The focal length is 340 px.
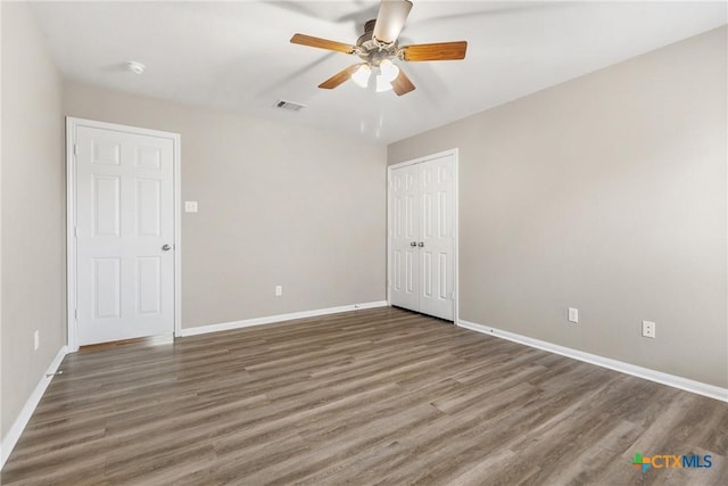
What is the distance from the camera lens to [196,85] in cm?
324

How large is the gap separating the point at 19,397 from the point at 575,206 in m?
4.22

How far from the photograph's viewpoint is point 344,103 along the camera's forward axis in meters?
3.68

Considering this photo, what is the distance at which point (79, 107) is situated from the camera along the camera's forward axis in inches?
126

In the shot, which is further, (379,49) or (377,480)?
(379,49)

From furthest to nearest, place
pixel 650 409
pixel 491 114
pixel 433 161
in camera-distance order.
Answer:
pixel 433 161
pixel 491 114
pixel 650 409

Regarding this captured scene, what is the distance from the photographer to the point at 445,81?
3129 millimetres

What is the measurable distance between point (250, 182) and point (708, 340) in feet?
14.4

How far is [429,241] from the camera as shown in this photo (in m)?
4.61

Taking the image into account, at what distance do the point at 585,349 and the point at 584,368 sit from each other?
0.24m

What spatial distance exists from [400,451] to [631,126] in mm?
2966

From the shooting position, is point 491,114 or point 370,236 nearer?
point 491,114

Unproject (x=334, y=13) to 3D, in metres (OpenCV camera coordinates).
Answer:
(-0.19, -1.48, 2.19)

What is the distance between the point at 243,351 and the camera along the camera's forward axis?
127 inches

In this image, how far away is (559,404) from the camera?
223cm

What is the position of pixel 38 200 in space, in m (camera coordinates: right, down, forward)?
(-2.24, -0.29, 2.33)

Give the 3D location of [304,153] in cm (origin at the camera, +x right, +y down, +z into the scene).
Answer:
(-79, -119, 452)

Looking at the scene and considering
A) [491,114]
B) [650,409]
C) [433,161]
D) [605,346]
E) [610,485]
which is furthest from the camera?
[433,161]

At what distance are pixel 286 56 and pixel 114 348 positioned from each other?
10.3ft

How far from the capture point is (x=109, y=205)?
334 cm

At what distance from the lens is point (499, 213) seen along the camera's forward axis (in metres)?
3.75

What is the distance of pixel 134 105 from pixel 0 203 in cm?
224

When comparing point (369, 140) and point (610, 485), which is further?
point (369, 140)
